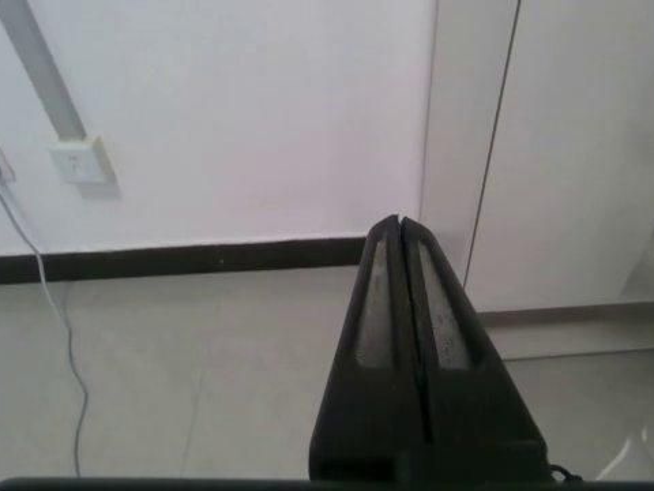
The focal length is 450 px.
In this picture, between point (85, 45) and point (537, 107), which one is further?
point (85, 45)

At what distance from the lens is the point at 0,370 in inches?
26.87

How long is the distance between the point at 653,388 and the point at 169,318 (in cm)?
75.0

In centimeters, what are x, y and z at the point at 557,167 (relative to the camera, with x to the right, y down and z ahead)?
(23.2, -7.9, 42.9)

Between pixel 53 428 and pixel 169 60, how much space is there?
1.679 ft

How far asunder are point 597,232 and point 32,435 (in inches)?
29.97

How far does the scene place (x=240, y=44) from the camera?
1.903ft

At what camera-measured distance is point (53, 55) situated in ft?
1.910

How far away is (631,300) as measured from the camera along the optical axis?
56.9cm

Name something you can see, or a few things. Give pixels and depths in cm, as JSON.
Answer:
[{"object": "closed door", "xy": [583, 137], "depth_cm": 41.0}]

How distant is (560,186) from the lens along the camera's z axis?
1.458ft

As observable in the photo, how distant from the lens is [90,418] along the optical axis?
623 mm

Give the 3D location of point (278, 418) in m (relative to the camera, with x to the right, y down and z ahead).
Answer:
(-0.066, 0.235, 0.608)

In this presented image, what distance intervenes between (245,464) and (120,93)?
1.680 ft

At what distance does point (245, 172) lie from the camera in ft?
2.257

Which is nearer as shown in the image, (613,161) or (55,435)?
(613,161)

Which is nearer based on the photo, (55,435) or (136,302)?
(55,435)

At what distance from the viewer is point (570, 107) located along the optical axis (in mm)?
389
